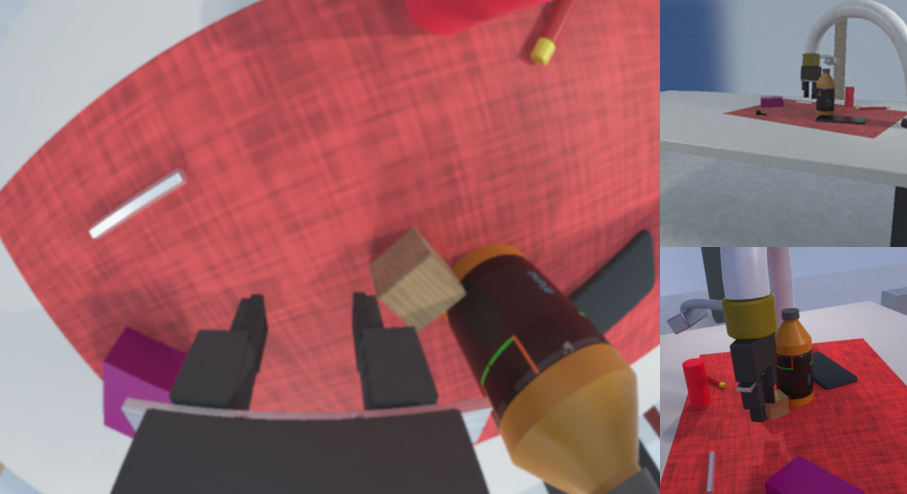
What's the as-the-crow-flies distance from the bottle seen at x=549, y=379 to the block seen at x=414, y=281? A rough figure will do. That's roughly 8 cm.
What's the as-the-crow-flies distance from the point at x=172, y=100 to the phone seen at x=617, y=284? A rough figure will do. That's roughly 34 cm.
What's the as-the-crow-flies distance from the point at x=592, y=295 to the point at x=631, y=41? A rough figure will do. That's roughly 19 cm.
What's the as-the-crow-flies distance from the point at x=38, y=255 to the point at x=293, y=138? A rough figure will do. That's roughly 21 cm.
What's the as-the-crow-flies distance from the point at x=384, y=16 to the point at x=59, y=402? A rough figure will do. That's roughly 46 cm.
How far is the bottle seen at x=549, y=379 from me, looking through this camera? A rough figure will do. Roughly 10 cm from the viewpoint.
